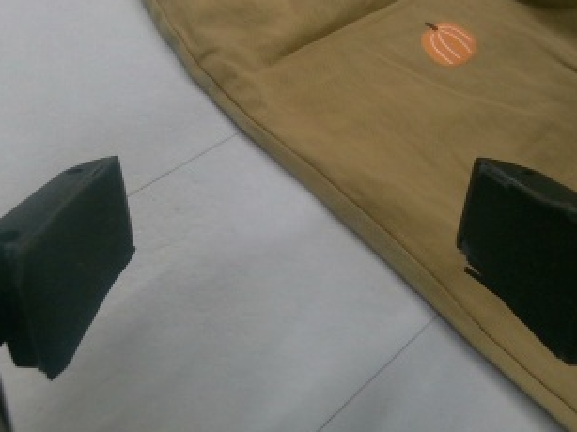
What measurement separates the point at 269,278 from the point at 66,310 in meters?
0.07

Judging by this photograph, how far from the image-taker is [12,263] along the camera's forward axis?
0.192 ft

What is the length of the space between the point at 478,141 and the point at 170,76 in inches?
4.85

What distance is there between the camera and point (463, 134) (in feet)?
0.53

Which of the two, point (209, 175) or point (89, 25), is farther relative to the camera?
point (89, 25)

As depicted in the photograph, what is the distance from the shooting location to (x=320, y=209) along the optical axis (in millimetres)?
141

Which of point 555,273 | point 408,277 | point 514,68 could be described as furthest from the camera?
point 514,68

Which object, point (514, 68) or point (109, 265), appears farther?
point (514, 68)

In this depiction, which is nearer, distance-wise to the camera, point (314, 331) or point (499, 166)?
point (499, 166)

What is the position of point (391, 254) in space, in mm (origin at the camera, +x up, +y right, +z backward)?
(-13, 34, -136)

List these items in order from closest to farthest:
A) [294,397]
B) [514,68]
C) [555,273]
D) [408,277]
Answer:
1. [555,273]
2. [294,397]
3. [408,277]
4. [514,68]

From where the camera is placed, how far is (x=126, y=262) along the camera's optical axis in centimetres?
9.5

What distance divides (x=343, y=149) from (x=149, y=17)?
0.10m

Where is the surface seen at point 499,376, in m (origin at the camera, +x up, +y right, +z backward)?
(-0.048, 0.062, -0.124)

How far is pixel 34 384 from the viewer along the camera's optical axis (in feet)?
0.34

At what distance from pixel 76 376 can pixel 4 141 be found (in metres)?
0.09

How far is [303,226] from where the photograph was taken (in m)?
0.14

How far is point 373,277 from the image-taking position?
0.435 ft

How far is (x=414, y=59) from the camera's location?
0.575ft

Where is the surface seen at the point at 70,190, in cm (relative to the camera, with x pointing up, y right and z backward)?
(0.5, -4.1, -7.4)

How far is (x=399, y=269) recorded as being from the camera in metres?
0.13

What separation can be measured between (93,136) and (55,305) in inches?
3.52

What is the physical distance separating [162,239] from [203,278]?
0.062ft
